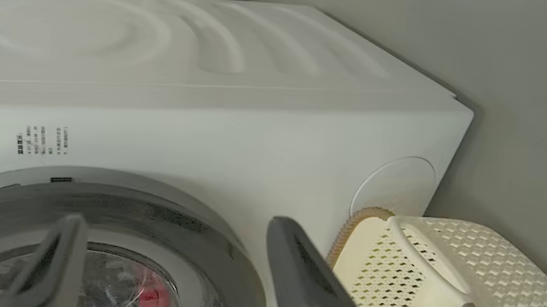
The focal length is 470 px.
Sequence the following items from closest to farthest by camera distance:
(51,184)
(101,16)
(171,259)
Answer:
1. (51,184)
2. (171,259)
3. (101,16)

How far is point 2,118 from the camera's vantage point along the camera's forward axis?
36.3cm

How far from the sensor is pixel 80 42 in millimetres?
506

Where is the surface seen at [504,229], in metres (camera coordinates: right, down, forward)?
(0.236, 0.080, 0.552)

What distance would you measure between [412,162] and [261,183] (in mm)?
174

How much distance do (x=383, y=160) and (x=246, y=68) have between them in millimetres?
180

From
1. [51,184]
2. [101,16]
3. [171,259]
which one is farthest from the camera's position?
[101,16]

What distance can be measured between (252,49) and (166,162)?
0.212 m

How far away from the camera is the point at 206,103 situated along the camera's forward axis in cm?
44.0

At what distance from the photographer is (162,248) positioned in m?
0.462

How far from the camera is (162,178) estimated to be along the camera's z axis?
45.5 cm

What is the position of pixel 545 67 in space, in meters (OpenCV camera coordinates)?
(0.251, -0.081, 0.505)

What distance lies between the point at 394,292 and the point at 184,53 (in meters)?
0.408

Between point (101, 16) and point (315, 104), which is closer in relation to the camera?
point (315, 104)

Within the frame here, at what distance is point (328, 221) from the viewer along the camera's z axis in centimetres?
57.2

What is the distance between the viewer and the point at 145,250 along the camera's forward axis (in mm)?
458

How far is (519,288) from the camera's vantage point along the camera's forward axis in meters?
0.461

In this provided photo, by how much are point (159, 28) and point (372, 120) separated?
0.959 feet

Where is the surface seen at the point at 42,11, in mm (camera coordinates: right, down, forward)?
(-309, -194, 573)

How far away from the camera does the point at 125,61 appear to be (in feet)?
1.583

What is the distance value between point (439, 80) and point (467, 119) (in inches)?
3.46

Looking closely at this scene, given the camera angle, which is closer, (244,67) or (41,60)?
(41,60)
